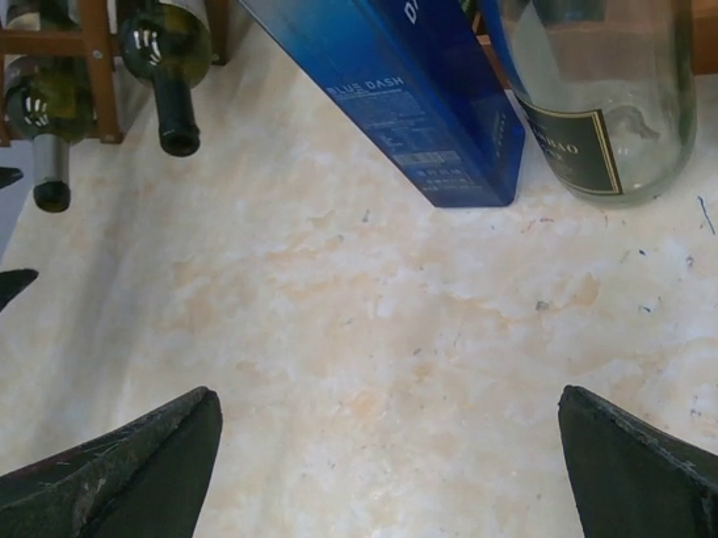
Would pulling the wine bottle located at <162, 29> to the right bring it closer to the centre of the photo?
yes
Which half of the photo could be discarded by mistake without losing the wine bottle located at <162, 29>, right or left?
right
